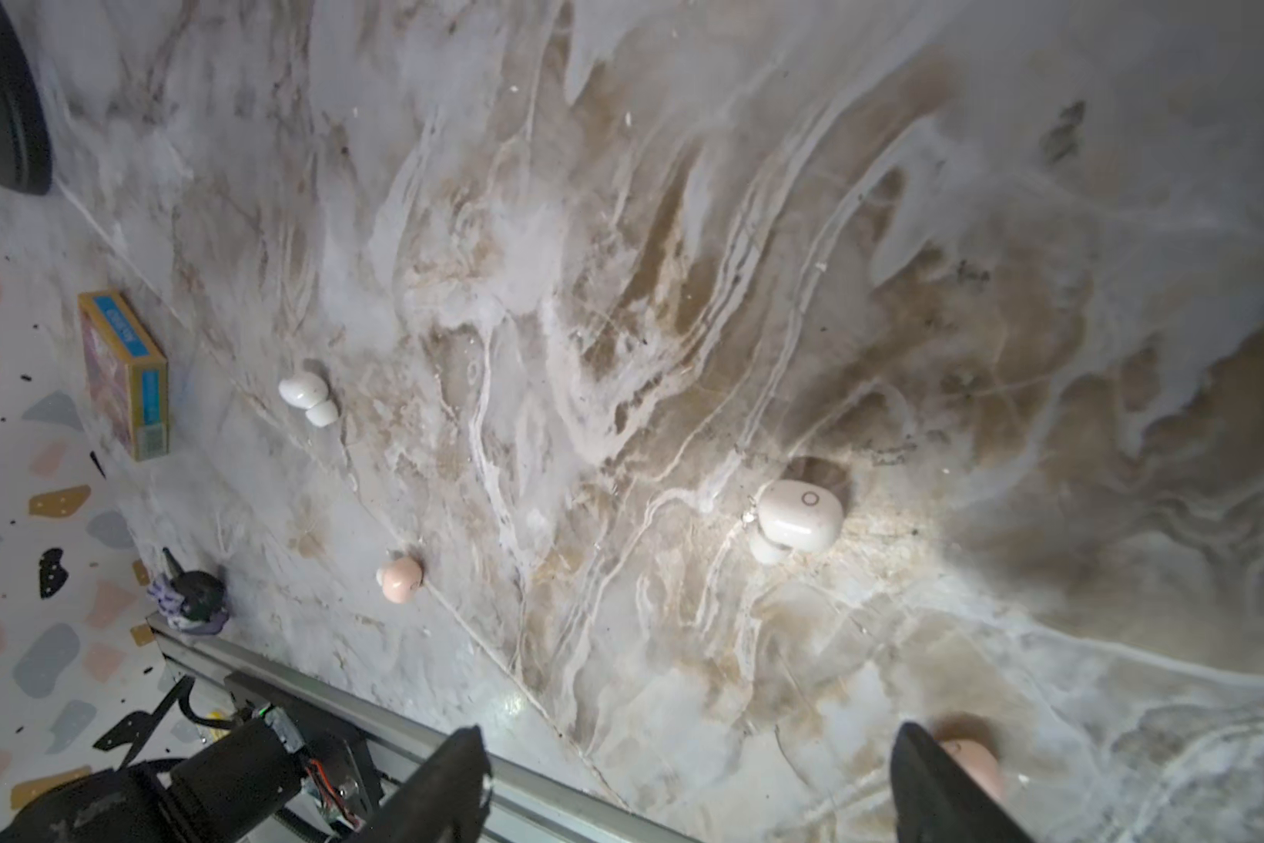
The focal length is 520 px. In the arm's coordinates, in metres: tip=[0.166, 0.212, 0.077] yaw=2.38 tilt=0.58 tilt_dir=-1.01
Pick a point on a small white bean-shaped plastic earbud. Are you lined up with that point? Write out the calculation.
Small white bean-shaped plastic earbud: pixel (800, 513)
Going straight down, the gripper lands at: (803, 581)
Offset right in the picture ≈ 0.002 m
Offset up in the picture ≈ 0.025 m
Picture right, in the arm's axes = (cos(yaw), sin(yaw)) = (cos(2.38), sin(2.38)) = (-0.724, 0.690)
Picture up, in the arm's axes = (-sin(yaw), cos(yaw)) = (-0.690, -0.724)
Move = offset right × picture right + offset up × picture up = 0.002 × (-0.724, 0.690) + 0.025 × (-0.690, -0.724) = (-0.019, -0.017) m
Target = tip + move = (0.166, 0.212) + (-0.019, -0.017) = (0.147, 0.195) m
Length of the move = √((-0.019)² + (-0.017)²) = 0.025 m
Lined up (within 0.02 m)? 0.025 ≥ 0.02, so no
